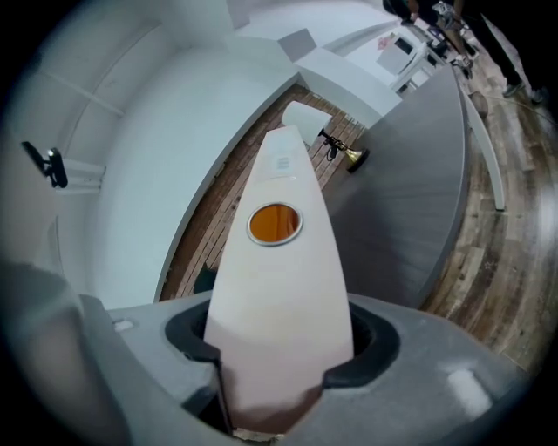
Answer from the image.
[request] Is the surface at (x=166, y=232) less than 50 cm out from the lens?
(1) No (2) Yes
[reply] 1
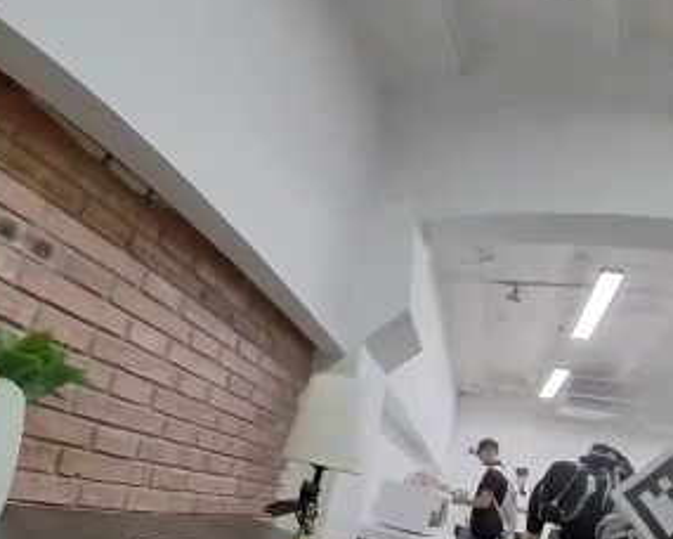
[request] Is the surface at (x=157, y=232) less than 100 cm out from the lens?
(1) Yes (2) No
[reply] 1
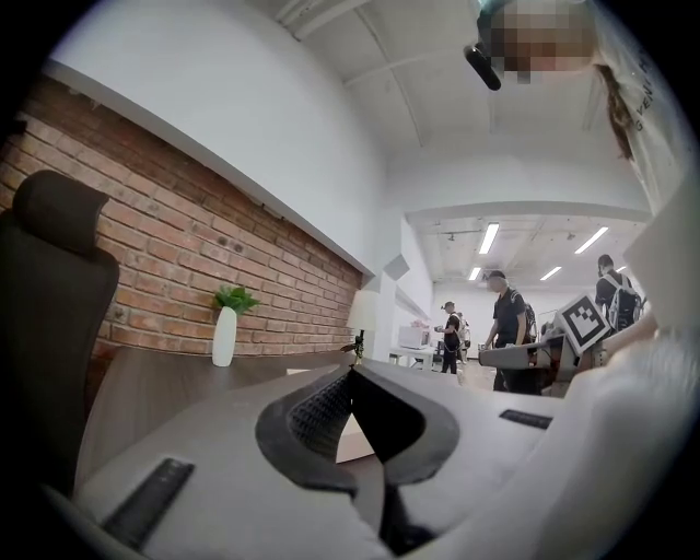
[request] Is the surface at (x=343, y=205) less than 51 cm out from the lens?
(1) Yes (2) No
[reply] 2
